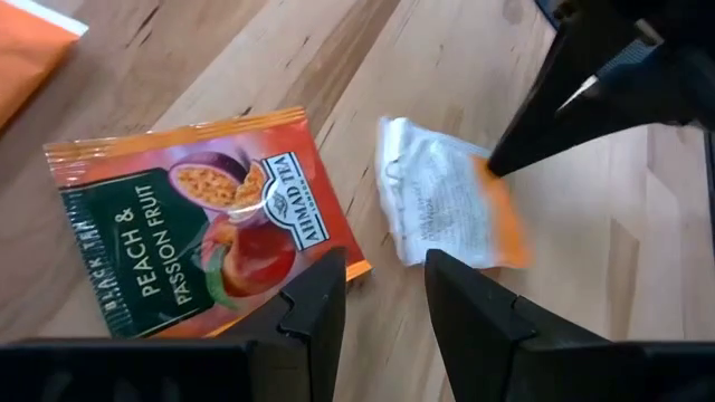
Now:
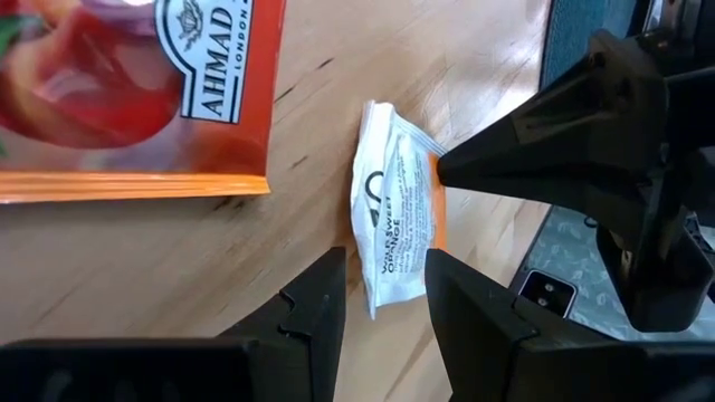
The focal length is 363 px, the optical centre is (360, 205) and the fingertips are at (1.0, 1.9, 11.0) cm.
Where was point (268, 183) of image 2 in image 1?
[369, 263]
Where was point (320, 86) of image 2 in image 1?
[370, 188]
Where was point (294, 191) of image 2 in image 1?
[390, 259]
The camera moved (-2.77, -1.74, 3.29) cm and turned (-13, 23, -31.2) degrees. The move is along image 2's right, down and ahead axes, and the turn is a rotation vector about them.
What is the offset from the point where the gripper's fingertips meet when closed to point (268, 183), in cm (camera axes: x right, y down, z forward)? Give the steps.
In image 1: (369, 263)
Lens distortion: small
Without the rotation = (369, 263) rotated by (13, -23, 31.2) degrees = (212, 139)
Parallax in x = 212 - 268 = -56 px
Pixels from centre = 212 - 360 = -148 px
Depth = (focal length * move right - pixels from centre * move ahead) / parallax = (363 * (-2.77) - (-148) * 3.29) / (-56) = (-1005.51 - (-486.92)) / (-56) = -518.59 / (-56) = 9.3 cm
Right of the camera = (x - centre x) * depth / focal length = (268 - 360) * 9.3 / 363 = -2.4 cm
Down from the camera = (y - centre y) * depth / focal length = (183 - 205) * 9.3 / 363 = -0.6 cm
Offset = (right, down, depth) - fingertips = (-2.4, -0.6, 9.3) - (1.0, 1.9, 11.0) = (-3.4, -2.5, -1.7) cm
Between the fingers? no
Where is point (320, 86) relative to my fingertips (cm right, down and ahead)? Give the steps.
In image 1: (370, 188)
Lens distortion: small
Without the rotation = (370, 188) rotated by (13, -23, 31.2) degrees = (255, 69)
Parallax in x = 255 - 320 = -65 px
Pixels from centre = 255 - 360 = -105 px
Depth = (focal length * move right - pixels from centre * move ahead) / parallax = (363 * (-2.77) - (-105) * 3.29) / (-65) = (-1005.51 - (-345.45)) / (-65) = -660.06 / (-65) = 10.2 cm
Right of the camera = (x - centre x) * depth / focal length = (320 - 360) * 10.2 / 363 = -1.1 cm
Down from the camera = (y - centre y) * depth / focal length = (86 - 205) * 10.2 / 363 = -3.3 cm
Offset = (right, down, depth) - fingertips = (-1.1, -3.3, 10.2) - (1.0, 1.9, 11.0) = (-2.1, -5.2, -0.8) cm
Between the fingers? no
